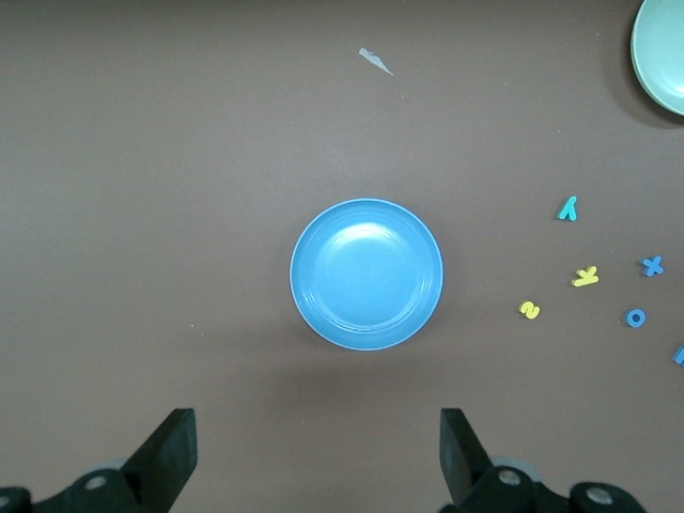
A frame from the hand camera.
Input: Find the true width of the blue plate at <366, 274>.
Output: Around 19.7 centimetres across.
